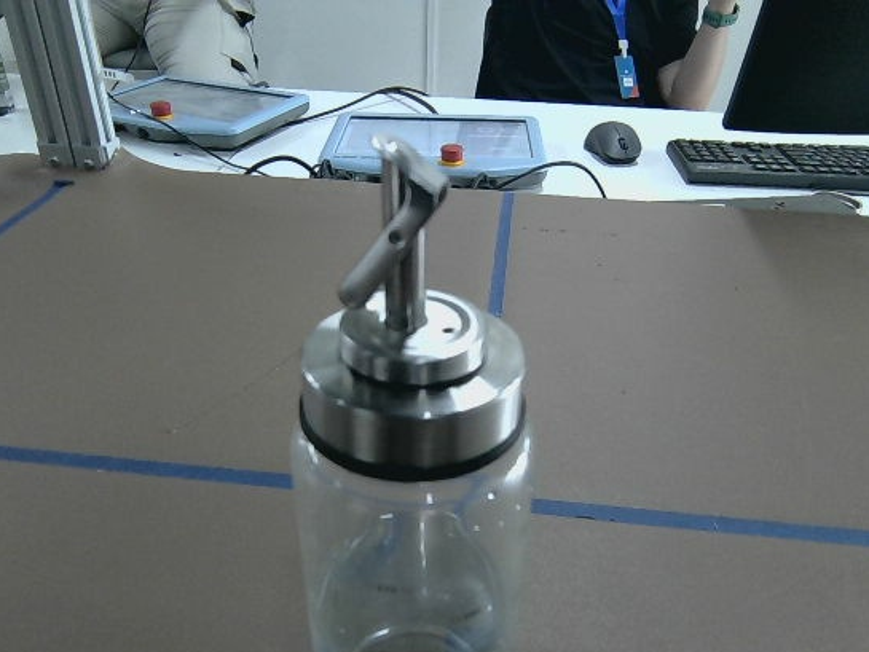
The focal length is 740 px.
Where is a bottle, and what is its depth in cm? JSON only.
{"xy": [413, 439], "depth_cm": 15.0}
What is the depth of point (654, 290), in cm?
53.7
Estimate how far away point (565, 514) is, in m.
0.35
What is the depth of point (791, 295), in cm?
53.8
